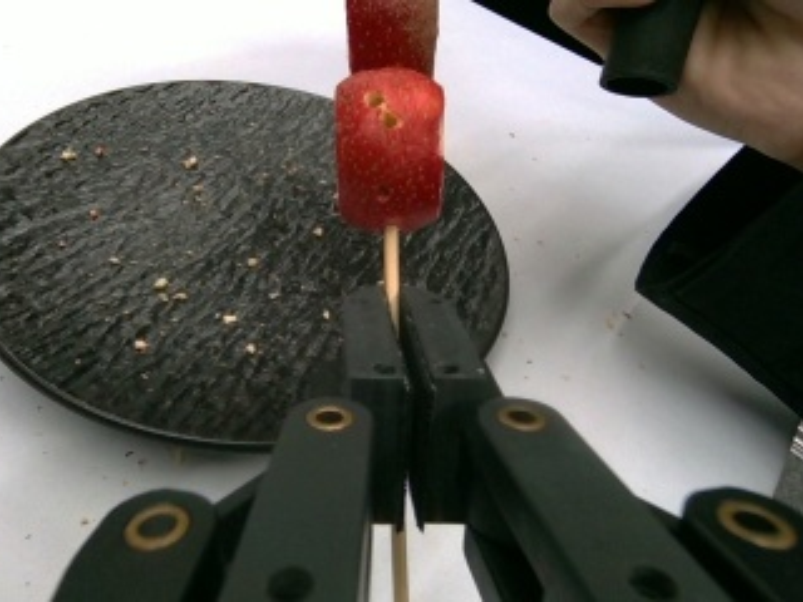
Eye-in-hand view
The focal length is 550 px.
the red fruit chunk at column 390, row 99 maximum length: 0.026 metres
